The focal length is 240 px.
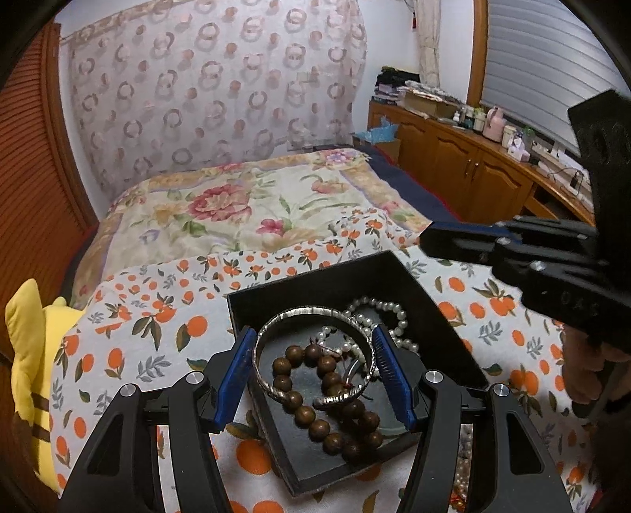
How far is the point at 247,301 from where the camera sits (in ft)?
0.514

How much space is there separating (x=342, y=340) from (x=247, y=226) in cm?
64.4

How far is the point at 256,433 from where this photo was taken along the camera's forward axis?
0.450ft

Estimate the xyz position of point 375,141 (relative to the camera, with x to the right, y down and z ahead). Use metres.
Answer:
(0.438, -0.924, 1.562)

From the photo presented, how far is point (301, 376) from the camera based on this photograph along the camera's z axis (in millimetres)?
169

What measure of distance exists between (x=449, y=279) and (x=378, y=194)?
0.741m

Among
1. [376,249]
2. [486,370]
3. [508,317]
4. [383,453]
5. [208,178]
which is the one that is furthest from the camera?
[208,178]

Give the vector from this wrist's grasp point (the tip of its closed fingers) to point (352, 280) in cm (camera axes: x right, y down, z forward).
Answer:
(2.9, -2.5, 5.5)

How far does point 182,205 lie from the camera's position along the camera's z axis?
0.862 meters

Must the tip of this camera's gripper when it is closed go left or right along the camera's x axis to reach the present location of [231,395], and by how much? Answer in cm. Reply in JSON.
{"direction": "left", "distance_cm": 3.1}

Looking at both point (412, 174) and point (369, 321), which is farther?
point (412, 174)

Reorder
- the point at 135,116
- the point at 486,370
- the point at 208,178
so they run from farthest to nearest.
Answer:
1. the point at 135,116
2. the point at 208,178
3. the point at 486,370

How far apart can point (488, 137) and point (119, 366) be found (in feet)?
6.139

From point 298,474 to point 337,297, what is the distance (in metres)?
0.137

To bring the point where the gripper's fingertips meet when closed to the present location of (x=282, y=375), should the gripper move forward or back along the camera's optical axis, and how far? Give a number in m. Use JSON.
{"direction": "forward", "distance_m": 0.030}

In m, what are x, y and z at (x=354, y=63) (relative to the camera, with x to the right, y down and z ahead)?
(0.316, -1.634, 1.404)

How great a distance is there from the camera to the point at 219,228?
2.445 feet

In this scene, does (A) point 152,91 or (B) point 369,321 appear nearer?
(B) point 369,321

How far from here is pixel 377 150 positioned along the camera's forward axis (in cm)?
125.7

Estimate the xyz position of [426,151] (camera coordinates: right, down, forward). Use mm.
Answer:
(762, -799, 1397)

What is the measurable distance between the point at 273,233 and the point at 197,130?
1.363 meters

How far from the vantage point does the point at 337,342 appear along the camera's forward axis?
0.186m

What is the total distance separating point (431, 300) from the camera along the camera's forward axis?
0.152 meters

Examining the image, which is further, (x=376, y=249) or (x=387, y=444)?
(x=376, y=249)

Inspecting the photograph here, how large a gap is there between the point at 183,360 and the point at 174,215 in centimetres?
81.3

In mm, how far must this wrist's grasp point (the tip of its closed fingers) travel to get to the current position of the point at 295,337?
65

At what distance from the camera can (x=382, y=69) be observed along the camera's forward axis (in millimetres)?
1493
